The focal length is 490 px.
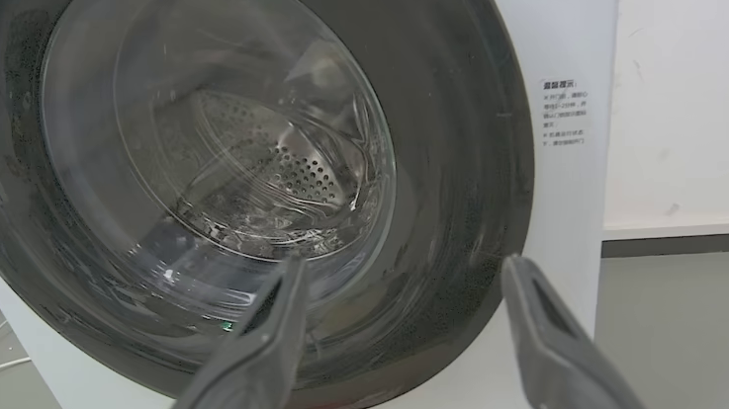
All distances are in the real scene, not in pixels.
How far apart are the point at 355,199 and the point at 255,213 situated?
0.109m

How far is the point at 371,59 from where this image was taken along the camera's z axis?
0.338 metres

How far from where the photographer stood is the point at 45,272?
475mm

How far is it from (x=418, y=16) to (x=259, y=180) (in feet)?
0.767

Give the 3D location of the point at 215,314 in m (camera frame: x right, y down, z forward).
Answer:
(-0.148, 0.109, 0.487)

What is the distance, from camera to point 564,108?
34.5cm

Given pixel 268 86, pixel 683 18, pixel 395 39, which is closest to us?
pixel 395 39

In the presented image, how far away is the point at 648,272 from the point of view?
94.5cm

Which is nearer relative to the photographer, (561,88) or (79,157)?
(561,88)

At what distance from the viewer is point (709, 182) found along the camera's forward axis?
2.971ft

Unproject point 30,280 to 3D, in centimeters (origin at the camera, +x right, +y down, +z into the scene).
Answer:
(-31.8, 7.3, 47.7)

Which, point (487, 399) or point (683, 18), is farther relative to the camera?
point (683, 18)

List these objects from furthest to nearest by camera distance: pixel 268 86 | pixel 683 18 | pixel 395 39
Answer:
pixel 683 18, pixel 268 86, pixel 395 39

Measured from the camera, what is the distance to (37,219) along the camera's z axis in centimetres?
46.2

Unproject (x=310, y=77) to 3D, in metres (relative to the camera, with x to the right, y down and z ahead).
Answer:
(-0.044, -0.103, 0.411)

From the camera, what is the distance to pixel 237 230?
502 millimetres

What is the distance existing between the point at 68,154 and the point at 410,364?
0.359m

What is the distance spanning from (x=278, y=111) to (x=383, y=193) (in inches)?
4.74

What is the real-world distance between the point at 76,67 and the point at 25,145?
0.276 feet

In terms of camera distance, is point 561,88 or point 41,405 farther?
point 41,405

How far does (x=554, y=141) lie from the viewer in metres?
0.356

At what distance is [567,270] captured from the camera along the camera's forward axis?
1.297 ft

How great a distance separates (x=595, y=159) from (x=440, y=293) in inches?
6.19
